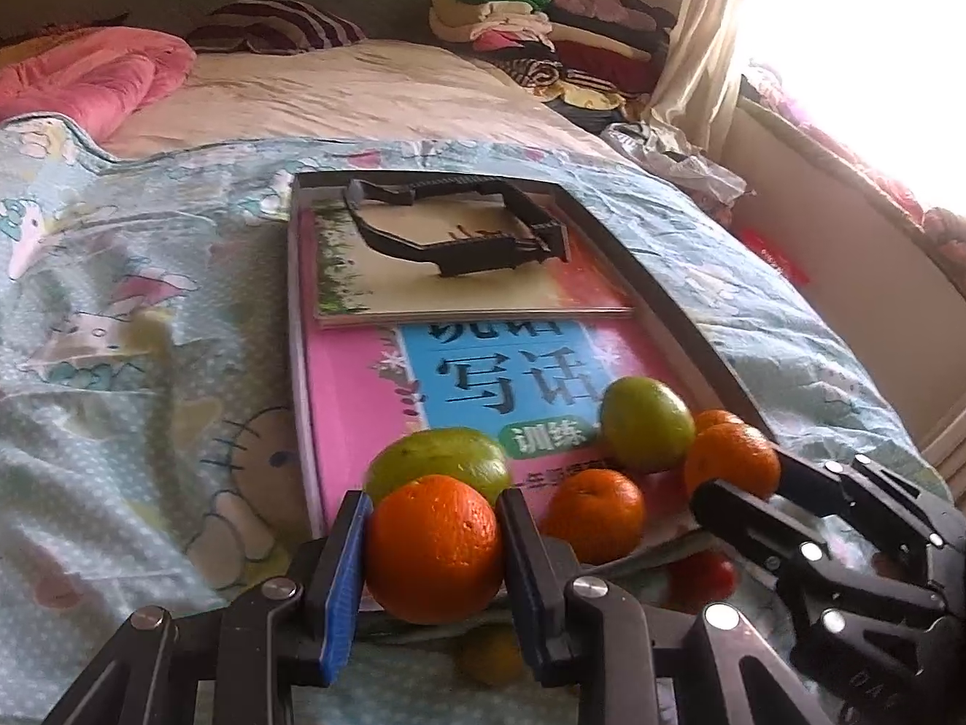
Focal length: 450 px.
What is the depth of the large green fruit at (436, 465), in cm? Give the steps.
Physical size ≈ 4.8 cm
Endpoints: (369, 466), (508, 465)
Size in the image = √((508 − 369)² + (466 − 465)²) = 139 px
Distance = focal length × physical size ÷ size in the image = 450 × 4.8 ÷ 139 = 15.5 cm
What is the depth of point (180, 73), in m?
0.70
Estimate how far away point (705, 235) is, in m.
0.44
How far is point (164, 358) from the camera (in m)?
0.19
